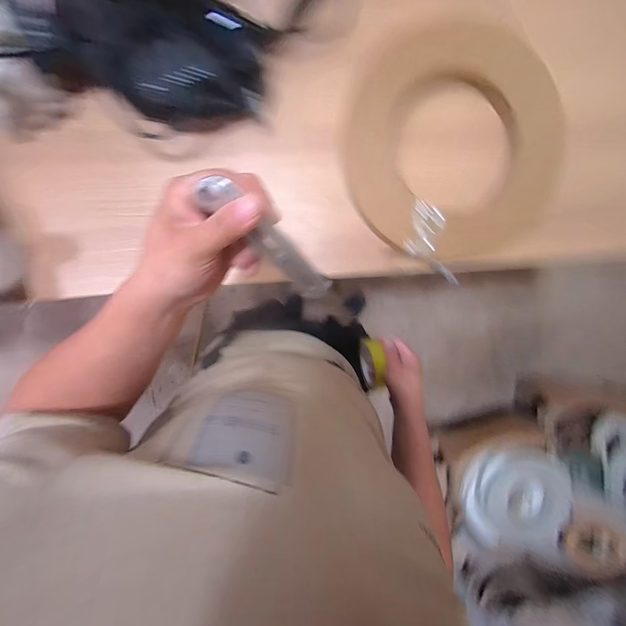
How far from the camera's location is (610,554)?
1.095 metres

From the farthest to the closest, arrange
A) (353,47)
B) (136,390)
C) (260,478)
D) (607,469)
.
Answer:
(607,469) > (353,47) > (136,390) > (260,478)

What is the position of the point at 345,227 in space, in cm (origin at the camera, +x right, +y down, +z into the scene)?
(5.0, -13.1, 40.7)

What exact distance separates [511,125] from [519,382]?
1.294 meters

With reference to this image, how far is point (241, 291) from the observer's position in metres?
1.234

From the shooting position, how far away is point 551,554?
1100mm

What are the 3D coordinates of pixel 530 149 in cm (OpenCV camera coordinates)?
(30.4, -22.8, 37.1)

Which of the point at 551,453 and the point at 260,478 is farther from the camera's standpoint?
the point at 551,453

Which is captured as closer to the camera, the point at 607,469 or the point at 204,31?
the point at 204,31

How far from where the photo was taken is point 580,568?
3.611 ft

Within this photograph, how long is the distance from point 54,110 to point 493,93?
1.902 ft

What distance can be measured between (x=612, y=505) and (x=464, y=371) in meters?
0.728

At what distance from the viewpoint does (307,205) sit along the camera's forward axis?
408mm

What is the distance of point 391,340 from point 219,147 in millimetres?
407

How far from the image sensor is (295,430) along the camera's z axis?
8.62 inches

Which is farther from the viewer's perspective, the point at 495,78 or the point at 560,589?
the point at 560,589

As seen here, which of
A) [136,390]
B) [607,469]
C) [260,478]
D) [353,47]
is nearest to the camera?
[260,478]

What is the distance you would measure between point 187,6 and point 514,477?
1.608 meters

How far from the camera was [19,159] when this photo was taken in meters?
0.353

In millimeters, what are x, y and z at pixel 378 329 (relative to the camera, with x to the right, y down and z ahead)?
(340, 85, 1371)

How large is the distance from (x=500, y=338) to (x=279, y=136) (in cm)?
144.7

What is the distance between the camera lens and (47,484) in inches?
6.15

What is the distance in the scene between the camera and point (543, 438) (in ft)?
3.789
